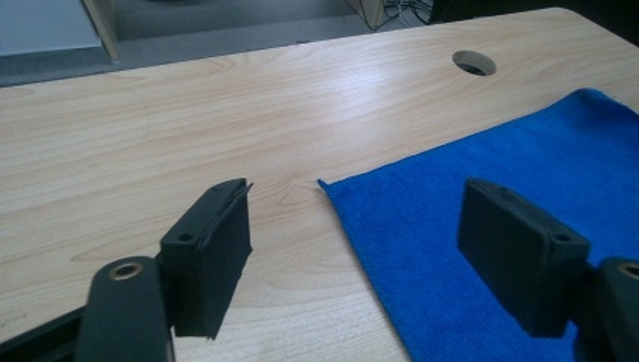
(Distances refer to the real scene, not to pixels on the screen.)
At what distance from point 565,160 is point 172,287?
32.1 cm

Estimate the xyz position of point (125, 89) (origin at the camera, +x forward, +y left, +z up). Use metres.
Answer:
(0.282, 0.169, 0.079)

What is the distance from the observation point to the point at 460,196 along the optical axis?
243 mm

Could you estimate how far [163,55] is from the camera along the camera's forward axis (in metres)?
1.259

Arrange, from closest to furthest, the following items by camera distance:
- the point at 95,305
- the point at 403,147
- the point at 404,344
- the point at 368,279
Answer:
the point at 95,305
the point at 404,344
the point at 368,279
the point at 403,147

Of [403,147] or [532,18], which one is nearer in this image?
[403,147]

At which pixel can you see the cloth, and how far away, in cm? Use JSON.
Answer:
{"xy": [526, 174], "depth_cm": 26.3}

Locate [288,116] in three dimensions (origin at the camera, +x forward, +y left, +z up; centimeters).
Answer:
(28.0, 2.7, 5.5)

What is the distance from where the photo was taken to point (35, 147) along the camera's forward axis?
23.6 centimetres

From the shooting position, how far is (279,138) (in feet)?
0.865

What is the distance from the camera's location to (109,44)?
1.177m

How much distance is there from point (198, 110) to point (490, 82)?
0.293 meters

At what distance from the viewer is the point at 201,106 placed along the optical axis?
0.278 m

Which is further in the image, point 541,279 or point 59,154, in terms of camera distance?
point 59,154

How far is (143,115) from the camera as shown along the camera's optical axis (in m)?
0.265

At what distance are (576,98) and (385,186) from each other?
21.7cm

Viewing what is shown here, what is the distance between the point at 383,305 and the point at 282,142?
0.466 ft

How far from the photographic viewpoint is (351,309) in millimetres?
186
